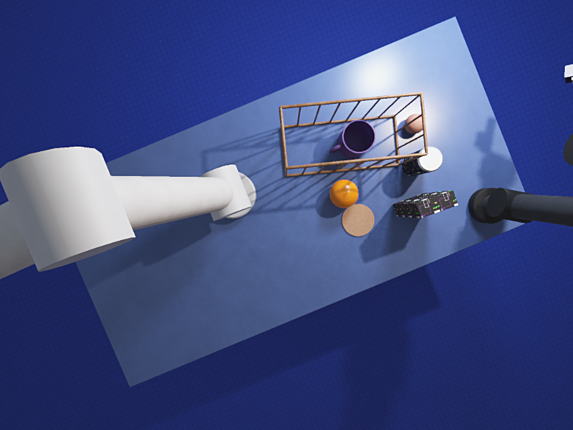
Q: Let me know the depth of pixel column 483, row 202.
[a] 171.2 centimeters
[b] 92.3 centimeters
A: b
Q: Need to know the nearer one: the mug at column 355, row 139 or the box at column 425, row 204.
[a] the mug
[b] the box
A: b
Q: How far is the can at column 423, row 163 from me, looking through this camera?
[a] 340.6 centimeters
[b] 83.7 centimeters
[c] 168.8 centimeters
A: b
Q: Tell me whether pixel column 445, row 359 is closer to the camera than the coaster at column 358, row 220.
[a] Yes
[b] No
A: b
